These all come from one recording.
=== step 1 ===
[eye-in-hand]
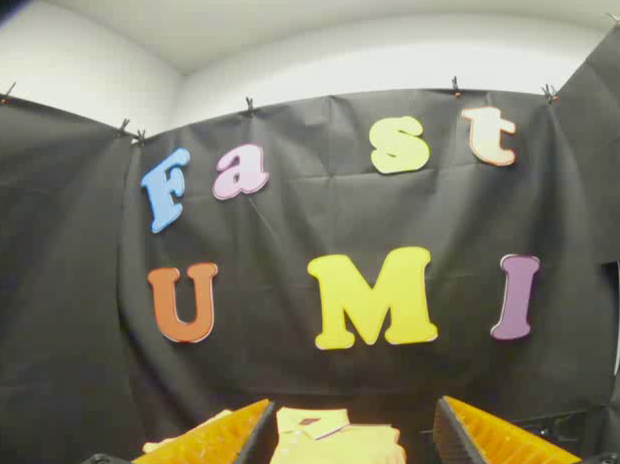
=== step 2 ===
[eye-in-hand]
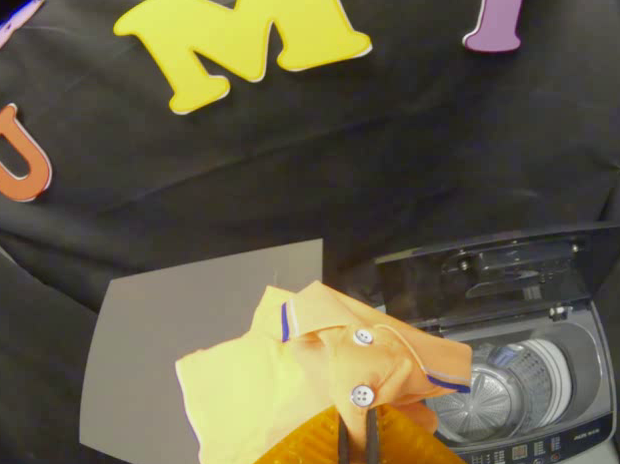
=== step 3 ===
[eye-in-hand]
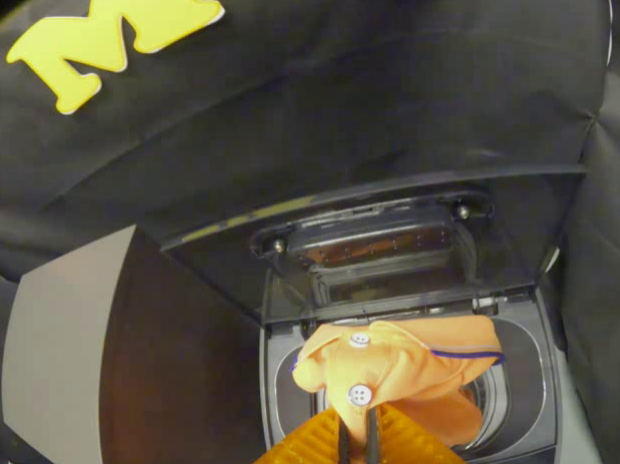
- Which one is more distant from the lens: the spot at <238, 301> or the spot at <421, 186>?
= spot at <238, 301>
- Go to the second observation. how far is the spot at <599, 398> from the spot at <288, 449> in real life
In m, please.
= 0.305
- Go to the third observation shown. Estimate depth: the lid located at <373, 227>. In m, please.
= 0.151
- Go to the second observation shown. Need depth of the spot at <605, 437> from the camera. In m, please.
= 0.135
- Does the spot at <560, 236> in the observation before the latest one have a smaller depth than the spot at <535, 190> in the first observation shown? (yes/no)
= yes
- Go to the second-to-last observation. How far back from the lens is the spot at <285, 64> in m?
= 0.281
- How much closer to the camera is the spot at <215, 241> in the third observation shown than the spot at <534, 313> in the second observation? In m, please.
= 0.098
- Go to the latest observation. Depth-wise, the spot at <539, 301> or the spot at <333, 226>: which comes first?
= spot at <333, 226>
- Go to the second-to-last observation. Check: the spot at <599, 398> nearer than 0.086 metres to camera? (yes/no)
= no
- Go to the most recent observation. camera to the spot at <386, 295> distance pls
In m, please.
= 0.205
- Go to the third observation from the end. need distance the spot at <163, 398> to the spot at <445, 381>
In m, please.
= 0.989
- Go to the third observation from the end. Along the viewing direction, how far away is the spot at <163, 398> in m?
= 0.951
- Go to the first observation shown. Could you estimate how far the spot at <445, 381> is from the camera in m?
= 0.721
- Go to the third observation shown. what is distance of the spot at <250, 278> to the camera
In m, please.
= 0.190
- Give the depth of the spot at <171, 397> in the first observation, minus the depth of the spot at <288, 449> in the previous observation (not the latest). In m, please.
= 0.852
